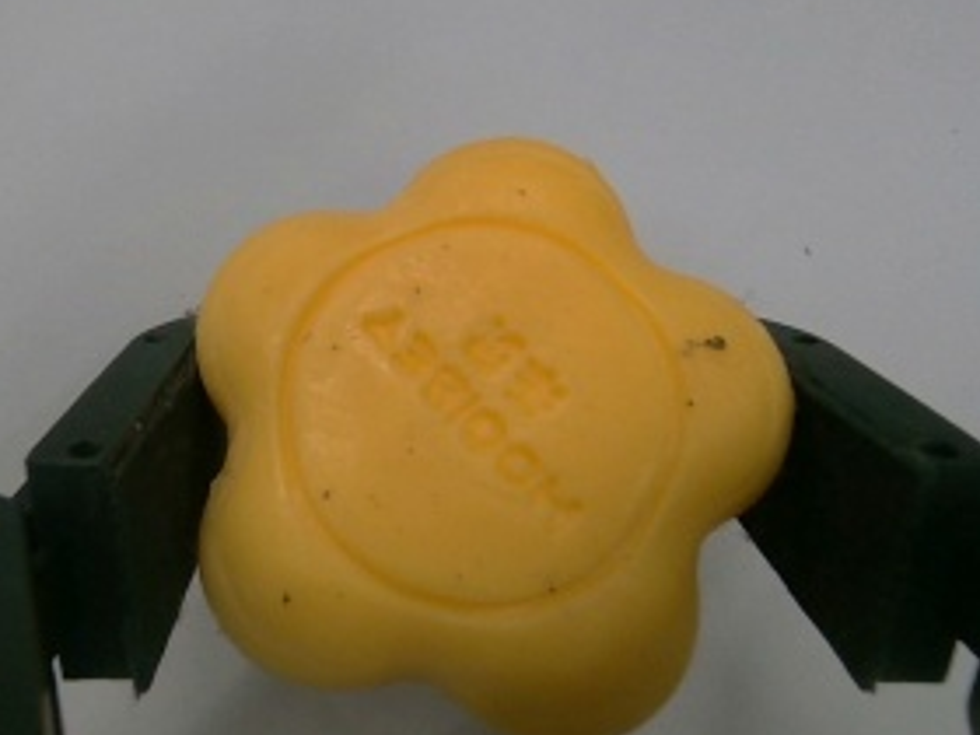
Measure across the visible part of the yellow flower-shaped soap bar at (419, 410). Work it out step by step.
Physical span ≈ 5.7 cm
Opposite edges: (200, 355), (753, 496)
Span in the image = √((753 − 200)² + (496 − 355)²) = 571 px
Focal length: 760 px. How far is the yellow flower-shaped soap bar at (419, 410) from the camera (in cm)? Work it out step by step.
Depth = focal length × physical span / span in the image = 760 × 5.7 / 571 = 7.6 cm
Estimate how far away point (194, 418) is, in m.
0.084
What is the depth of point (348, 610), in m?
0.069
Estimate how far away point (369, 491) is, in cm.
7.1
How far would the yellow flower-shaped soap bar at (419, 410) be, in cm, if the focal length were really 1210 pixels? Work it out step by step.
Depth = focal length × physical span / span in the image = 1210 × 5.7 / 571 = 12.1 cm
